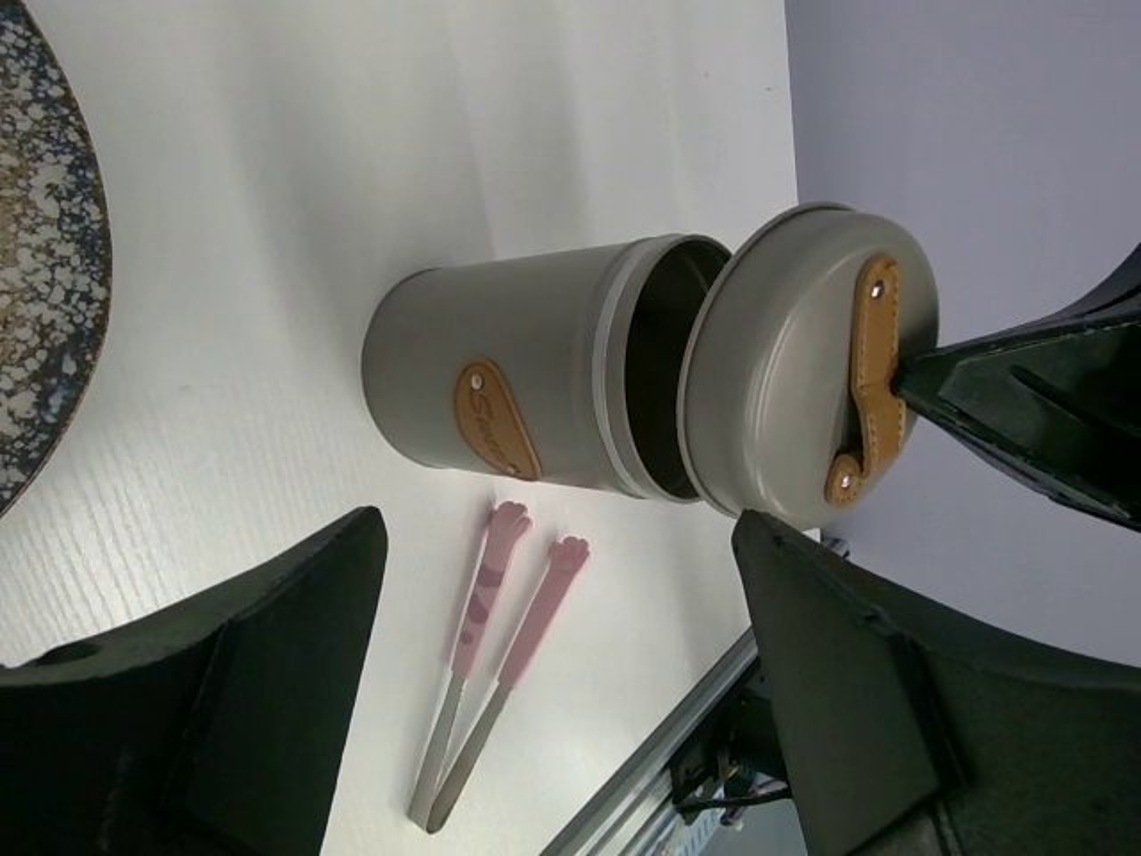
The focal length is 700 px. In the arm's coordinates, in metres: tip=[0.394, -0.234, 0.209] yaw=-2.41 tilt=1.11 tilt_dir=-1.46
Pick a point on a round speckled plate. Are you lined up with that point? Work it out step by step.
Round speckled plate: at (54, 205)
Where the gripper would land if lowered straight down: (192, 464)
Gap right in the picture ≈ -0.048 m
Gap up in the picture ≈ 0.089 m
Picture right, in the arm's axes = (cos(yaw), sin(yaw)) = (cos(-2.41), sin(-2.41)) = (-0.744, -0.668)
Picture up, in the arm's axes = (-sin(yaw), cos(yaw)) = (0.668, -0.744)
Move = gap right · picture right + gap up · picture up = -0.048 · (-0.744, -0.668) + 0.089 · (0.668, -0.744) = (0.095, -0.034) m
Target = tip + move = (0.394, -0.234) + (0.095, -0.034) = (0.489, -0.268) m
Distance to move = √(0.095² + (-0.034)²) = 0.101 m
Lined up (within 0.02 m)? 0.101 ≥ 0.02, so no
